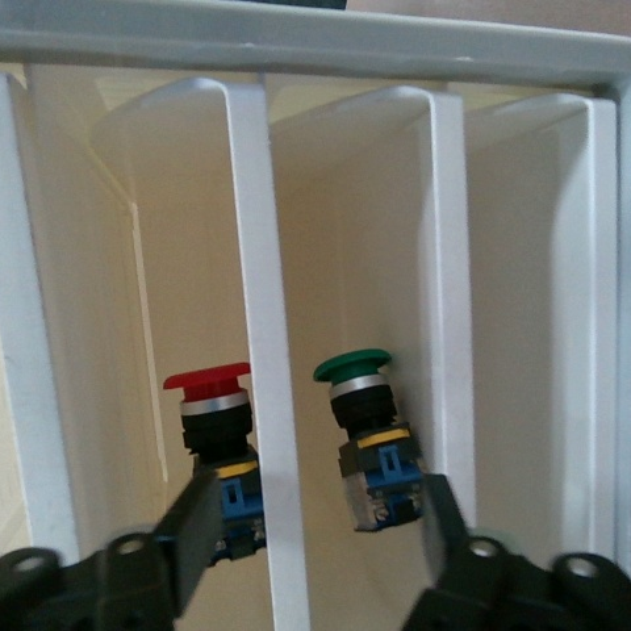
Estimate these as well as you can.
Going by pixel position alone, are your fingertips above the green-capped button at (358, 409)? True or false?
false

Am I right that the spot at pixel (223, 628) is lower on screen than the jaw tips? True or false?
true

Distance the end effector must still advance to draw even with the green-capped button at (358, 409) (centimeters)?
6.7 cm

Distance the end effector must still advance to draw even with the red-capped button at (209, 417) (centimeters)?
5.0 cm

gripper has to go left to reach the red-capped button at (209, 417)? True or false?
true

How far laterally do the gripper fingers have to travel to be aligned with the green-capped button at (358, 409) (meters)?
right by 0.013 m

